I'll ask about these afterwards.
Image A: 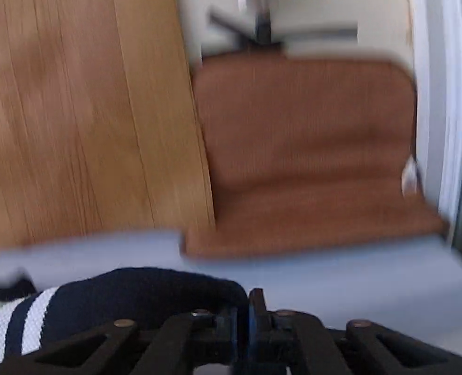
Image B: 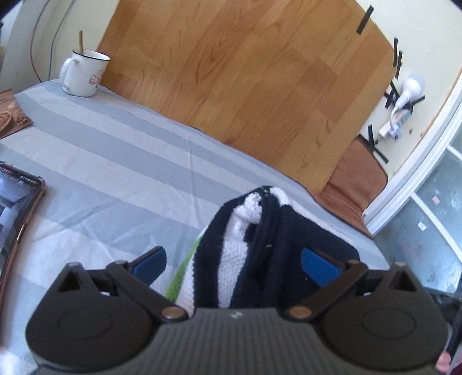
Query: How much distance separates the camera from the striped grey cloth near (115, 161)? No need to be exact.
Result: 23 cm.
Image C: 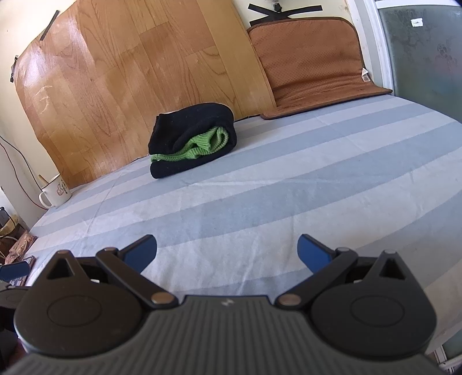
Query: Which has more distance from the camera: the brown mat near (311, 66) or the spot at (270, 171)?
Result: The brown mat near (311, 66).
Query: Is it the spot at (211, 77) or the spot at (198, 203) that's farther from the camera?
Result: The spot at (211, 77).
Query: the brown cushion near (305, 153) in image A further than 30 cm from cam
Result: Yep.
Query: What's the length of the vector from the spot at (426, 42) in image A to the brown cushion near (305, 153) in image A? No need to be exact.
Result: 27 cm.
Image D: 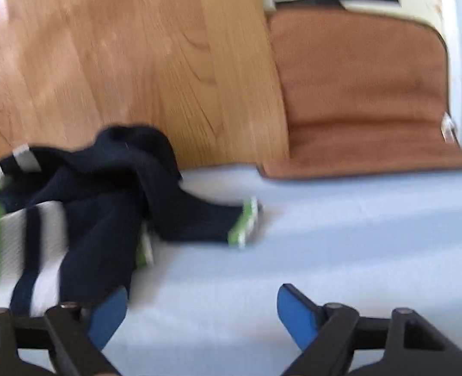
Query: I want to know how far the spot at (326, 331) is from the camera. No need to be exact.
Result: 8 cm.
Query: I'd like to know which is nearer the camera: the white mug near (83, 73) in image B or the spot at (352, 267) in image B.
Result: The spot at (352, 267) in image B.
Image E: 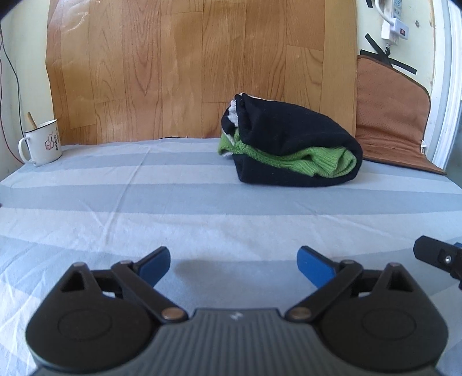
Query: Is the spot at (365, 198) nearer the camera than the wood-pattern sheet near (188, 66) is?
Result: Yep.
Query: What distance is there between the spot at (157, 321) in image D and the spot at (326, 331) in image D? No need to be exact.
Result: 16 cm.
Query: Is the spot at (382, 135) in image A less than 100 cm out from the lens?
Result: Yep.
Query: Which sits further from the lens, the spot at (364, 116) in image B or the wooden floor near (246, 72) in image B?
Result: The spot at (364, 116) in image B.
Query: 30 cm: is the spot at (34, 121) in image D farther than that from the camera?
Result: Yep.
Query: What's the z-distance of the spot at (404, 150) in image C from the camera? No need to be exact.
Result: 21 cm.
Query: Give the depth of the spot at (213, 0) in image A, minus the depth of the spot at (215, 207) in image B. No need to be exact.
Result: 19 cm.
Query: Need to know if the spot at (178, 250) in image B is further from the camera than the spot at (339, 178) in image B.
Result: Nope.
